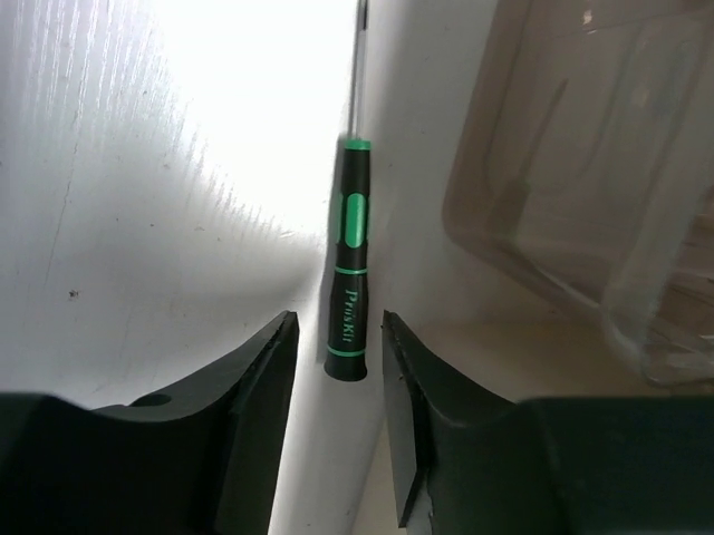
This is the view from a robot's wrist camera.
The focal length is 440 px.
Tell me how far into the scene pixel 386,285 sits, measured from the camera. 20 centimetres.
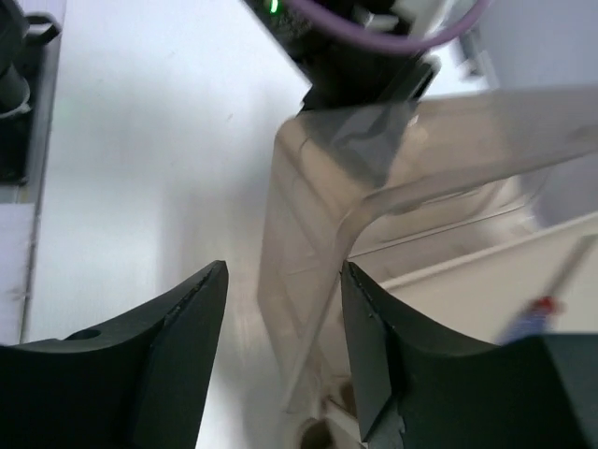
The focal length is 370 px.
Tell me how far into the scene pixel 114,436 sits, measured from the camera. 7 centimetres.
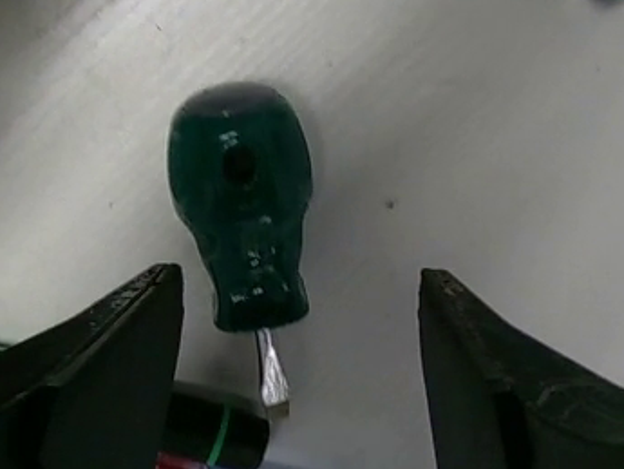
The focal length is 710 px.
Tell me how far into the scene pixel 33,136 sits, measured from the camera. 18 centimetres.
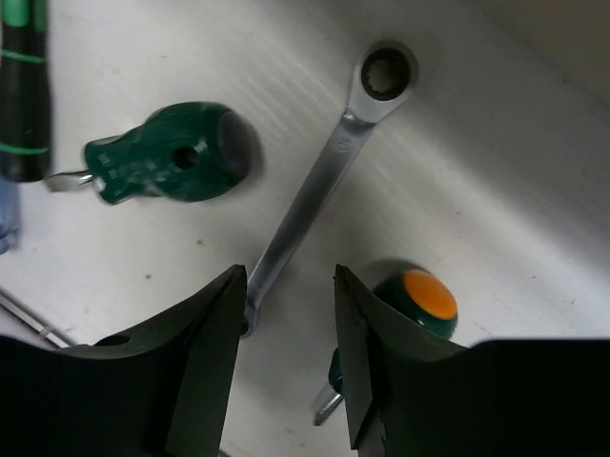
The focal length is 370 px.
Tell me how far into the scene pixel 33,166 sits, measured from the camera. 15 centimetres.
